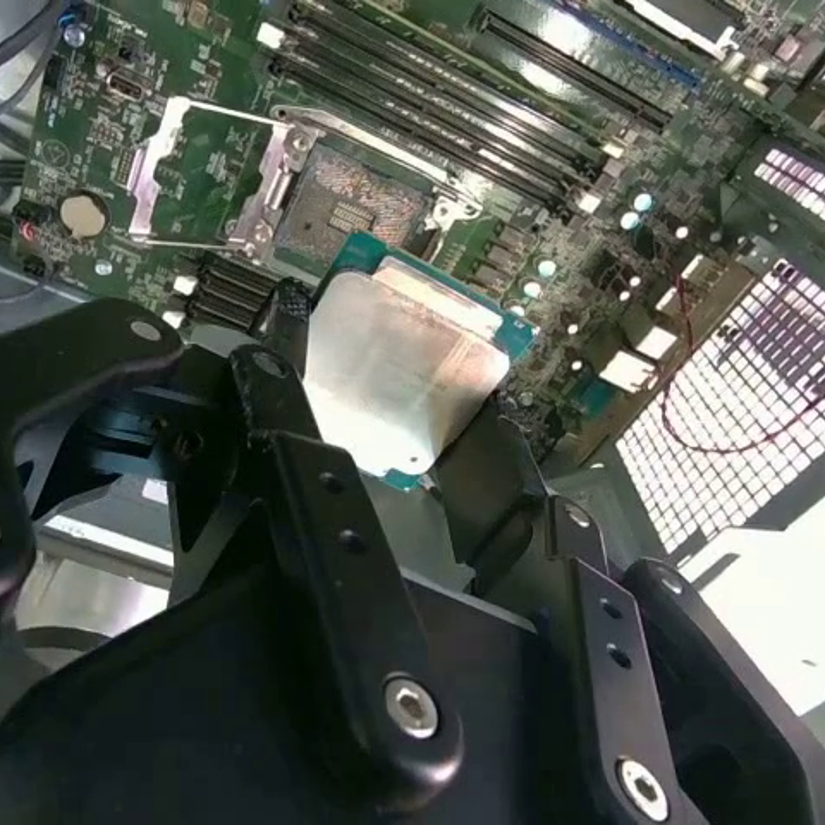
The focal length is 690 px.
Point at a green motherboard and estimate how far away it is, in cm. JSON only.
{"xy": [545, 146], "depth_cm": 29.1}
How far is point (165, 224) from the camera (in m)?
0.32
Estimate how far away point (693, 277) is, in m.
0.31
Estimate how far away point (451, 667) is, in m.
0.08
